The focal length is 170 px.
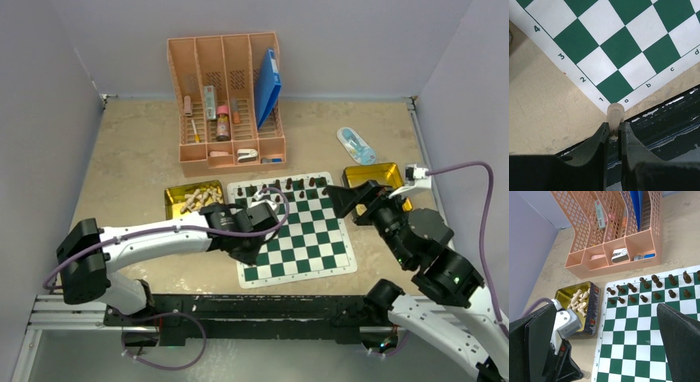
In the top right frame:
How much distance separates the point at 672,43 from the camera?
0.20 m

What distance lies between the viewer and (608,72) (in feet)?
0.71

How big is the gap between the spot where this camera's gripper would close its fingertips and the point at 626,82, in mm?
90

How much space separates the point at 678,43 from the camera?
0.20 metres

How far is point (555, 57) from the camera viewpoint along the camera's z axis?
0.21 metres

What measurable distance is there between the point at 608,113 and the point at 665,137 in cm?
15.3

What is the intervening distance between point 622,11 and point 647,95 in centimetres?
11.1

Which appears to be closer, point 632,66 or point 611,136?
point 611,136

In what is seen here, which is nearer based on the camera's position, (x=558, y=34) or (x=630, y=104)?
(x=558, y=34)

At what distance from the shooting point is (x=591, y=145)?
3.74 inches

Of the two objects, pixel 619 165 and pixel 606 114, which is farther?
pixel 619 165

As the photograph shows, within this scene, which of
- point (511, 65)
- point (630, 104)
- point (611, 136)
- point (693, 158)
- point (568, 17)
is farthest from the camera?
point (693, 158)

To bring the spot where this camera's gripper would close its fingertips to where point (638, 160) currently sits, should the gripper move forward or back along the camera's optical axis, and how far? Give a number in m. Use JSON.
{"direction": "back", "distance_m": 0.075}

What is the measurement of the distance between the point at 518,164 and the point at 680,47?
0.21 meters

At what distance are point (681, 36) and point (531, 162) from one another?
0.21 m

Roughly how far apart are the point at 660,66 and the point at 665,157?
0.17 meters

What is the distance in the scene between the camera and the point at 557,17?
18.7 cm

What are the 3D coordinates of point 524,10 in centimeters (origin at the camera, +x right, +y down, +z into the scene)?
(-7.9, -8.6, 18.4)

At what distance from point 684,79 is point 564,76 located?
0.16m

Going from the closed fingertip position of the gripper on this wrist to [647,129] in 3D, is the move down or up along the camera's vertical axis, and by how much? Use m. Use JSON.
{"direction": "down", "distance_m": 0.027}

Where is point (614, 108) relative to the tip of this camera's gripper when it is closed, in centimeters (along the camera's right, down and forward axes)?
(-0.2, -1.5, 1.3)

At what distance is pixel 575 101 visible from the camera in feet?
0.78

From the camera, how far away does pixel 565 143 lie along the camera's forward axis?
0.27 m

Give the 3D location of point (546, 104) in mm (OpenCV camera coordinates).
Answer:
(-76, 11, 239)

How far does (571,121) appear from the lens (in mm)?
254

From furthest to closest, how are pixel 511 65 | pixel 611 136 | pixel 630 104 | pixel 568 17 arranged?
1. pixel 630 104
2. pixel 511 65
3. pixel 568 17
4. pixel 611 136

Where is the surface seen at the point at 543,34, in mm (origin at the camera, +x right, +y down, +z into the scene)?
(-65, -66, 195)
